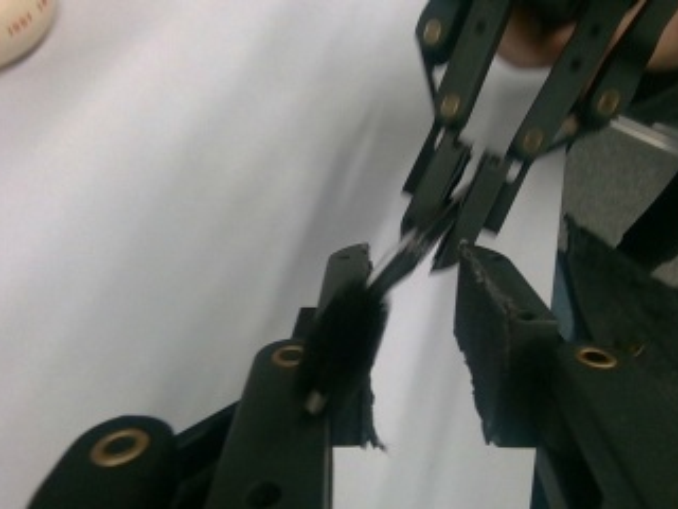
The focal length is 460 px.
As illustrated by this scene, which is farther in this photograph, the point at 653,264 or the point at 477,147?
the point at 653,264

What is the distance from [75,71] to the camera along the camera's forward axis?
241 mm

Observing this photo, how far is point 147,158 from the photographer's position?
227 millimetres

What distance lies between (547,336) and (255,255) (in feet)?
0.52

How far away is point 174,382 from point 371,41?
0.737 feet

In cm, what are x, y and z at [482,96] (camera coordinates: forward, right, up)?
(28.2, 9.0, 9.9)

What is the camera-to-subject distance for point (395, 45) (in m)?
0.29

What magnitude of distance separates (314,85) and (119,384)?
0.18m

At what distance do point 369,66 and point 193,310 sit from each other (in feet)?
0.58

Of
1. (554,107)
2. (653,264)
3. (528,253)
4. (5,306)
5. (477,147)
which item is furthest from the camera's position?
(653,264)

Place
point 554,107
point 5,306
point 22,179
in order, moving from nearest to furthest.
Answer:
point 554,107 < point 5,306 < point 22,179

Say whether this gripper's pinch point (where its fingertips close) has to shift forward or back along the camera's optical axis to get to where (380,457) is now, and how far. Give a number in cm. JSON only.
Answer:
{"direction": "forward", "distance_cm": 7.3}

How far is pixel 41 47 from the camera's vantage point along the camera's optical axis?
244 mm

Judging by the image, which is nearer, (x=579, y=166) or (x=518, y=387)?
(x=518, y=387)

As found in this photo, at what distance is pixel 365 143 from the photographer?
25.1 centimetres

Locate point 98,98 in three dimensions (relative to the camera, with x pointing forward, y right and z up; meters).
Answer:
(0.236, -0.118, 0.077)

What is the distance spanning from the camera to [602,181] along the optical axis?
111.2 centimetres

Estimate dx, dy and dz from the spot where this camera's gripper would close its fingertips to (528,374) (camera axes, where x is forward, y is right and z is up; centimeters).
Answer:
(-3.9, 1.3, -1.2)

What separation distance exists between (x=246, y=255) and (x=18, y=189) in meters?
0.10

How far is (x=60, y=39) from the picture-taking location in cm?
24.8

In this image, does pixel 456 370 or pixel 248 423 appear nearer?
pixel 248 423

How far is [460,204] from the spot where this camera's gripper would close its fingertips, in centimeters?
4.5

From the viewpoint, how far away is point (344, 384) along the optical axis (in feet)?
0.23

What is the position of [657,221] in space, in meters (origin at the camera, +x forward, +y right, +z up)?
(0.447, 0.329, 0.034)

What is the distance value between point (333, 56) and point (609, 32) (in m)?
0.18

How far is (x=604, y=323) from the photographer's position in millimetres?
328

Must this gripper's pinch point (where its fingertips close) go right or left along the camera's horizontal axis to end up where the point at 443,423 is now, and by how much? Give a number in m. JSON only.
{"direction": "right", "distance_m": 0.027}
